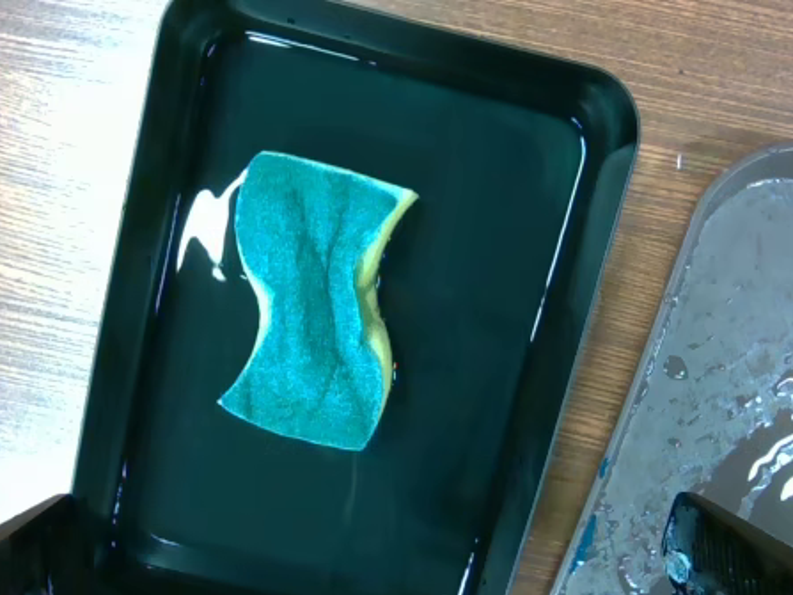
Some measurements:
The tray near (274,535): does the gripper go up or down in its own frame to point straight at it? down
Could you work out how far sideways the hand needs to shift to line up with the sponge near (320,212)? 2.3 cm to the left
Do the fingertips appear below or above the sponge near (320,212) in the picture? below
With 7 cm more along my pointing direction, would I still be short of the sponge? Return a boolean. true
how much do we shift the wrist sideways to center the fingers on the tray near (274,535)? 5.0 cm to the left
